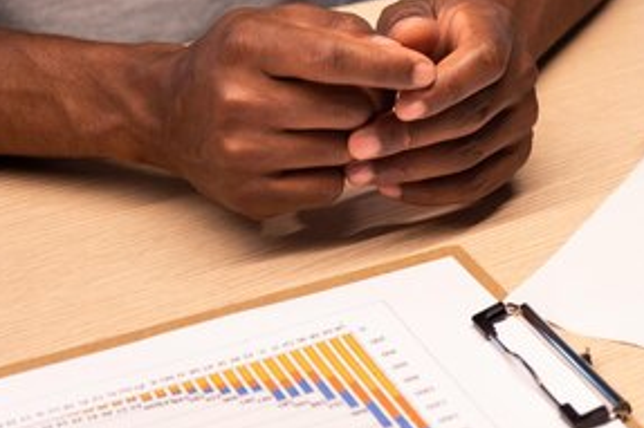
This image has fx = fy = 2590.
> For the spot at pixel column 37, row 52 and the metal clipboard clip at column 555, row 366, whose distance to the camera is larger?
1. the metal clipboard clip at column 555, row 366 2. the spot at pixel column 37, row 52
2
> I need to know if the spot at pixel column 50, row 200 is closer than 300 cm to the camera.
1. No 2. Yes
2
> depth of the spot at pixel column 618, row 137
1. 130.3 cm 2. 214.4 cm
1
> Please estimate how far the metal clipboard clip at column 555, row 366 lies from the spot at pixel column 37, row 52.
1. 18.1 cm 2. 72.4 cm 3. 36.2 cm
3
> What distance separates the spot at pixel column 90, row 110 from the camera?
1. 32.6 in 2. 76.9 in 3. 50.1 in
3
